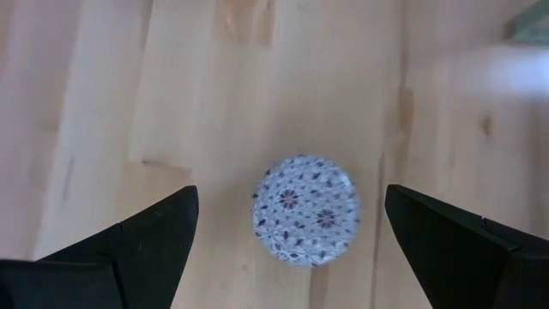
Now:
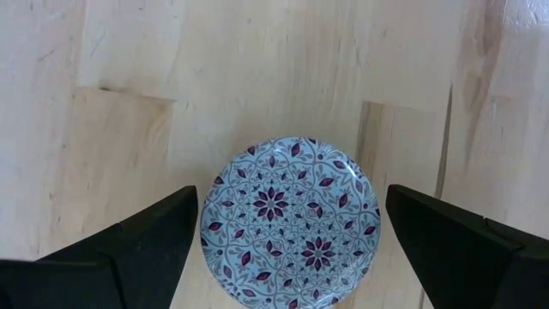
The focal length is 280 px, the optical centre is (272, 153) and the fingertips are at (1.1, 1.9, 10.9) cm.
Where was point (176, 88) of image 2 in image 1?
[193, 160]
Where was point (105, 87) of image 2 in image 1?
[146, 161]
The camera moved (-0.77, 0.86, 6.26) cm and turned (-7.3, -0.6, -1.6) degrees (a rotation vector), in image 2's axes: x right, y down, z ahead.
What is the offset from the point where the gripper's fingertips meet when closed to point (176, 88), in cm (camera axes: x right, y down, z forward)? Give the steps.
Same point in image 1: (193, 160)
Lens distortion: small
With the camera's turn undone = (193, 160) rotated by (7.3, 0.6, 1.6) degrees = (196, 122)
Shift in y = 122 - 88 = 34 px
Pixels from centre = 122 - 153 = -31 px
Depth = (focal length * move down - pixels from centre * move ahead) / shift = (280 * 0.86 - (-31) * 6.26) / 34 = (240.8 - (-194.06)) / 34 = 434.86 / 34 = 12.8 cm
Right of the camera = (x - centre x) * depth / focal length = (176 - 272) * 12.8 / 280 = -4.4 cm
Down from the camera = (y - centre y) * depth / focal length = (88 - 153) * 12.8 / 280 = -3.0 cm
Offset = (right, down, depth) - fingertips = (-4.4, -3.0, 12.8) - (1.1, 1.9, 10.9) = (-5.5, -4.9, 1.9) cm
Between the fingers? no
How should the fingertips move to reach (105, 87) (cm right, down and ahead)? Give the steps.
Same point in image 1: (146, 161)
Lens distortion: small
With the camera's turn undone = (146, 161) rotated by (7.3, 0.6, 1.6) degrees = (149, 122)
Shift in x = 149 - 105 = 44 px
Pixels from centre = 149 - 272 = -123 px
Depth = (focal length * move right - pixels from centre * move ahead) / shift = (280 * (-0.77) - (-123) * 6.26) / 44 = (-215.6 - (-769.98)) / 44 = 554.38 / 44 = 12.6 cm
Right of the camera = (x - centre x) * depth / focal length = (105 - 272) * 12.6 / 280 = -7.5 cm
Down from the camera = (y - centre y) * depth / focal length = (87 - 153) * 12.6 / 280 = -3.0 cm
Offset = (right, down, depth) - fingertips = (-7.5, -3.0, 12.6) - (1.1, 1.9, 10.9) = (-8.6, -4.9, 1.7) cm
Between the fingers? no
